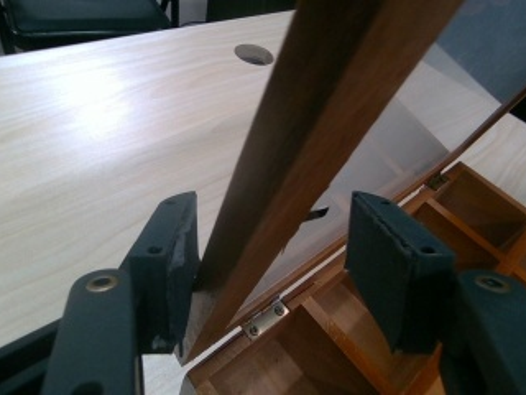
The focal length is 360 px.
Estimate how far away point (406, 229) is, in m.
0.078
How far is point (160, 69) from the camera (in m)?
0.373
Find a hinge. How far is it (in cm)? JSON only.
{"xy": [268, 316], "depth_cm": 16.7}
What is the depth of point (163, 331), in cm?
7.5
